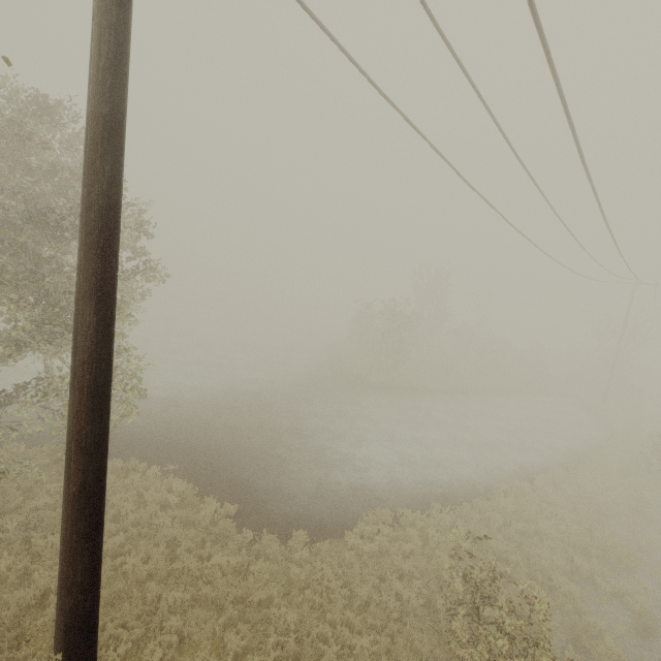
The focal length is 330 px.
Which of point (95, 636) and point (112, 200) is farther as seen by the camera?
point (95, 636)

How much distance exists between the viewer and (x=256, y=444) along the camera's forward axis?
15.0 metres

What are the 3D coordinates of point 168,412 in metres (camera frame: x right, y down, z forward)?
(-7.99, 4.06, 16.33)

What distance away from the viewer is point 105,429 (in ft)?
9.10

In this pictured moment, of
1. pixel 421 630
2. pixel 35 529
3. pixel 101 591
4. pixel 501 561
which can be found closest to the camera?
pixel 101 591

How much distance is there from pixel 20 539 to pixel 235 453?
6816 millimetres

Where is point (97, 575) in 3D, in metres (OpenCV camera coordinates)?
(-2.07, 2.18, 2.94)

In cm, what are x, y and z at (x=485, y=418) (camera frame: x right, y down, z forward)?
(1131, 643, 2405)

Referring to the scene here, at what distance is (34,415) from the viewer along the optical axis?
14.0 m

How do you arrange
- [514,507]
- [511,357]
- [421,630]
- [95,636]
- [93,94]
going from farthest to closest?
1. [511,357]
2. [514,507]
3. [421,630]
4. [95,636]
5. [93,94]

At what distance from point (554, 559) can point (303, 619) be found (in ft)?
27.2

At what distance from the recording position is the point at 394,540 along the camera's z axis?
1086cm

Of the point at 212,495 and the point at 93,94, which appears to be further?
the point at 212,495

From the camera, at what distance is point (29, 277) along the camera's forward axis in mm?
7395

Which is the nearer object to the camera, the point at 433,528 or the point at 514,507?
the point at 433,528

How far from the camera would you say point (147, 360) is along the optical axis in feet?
75.0

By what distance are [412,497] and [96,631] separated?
12.3 m

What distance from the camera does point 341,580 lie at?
870 cm

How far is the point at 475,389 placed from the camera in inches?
1195

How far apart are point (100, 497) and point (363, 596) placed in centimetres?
829

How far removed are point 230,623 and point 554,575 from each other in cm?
953
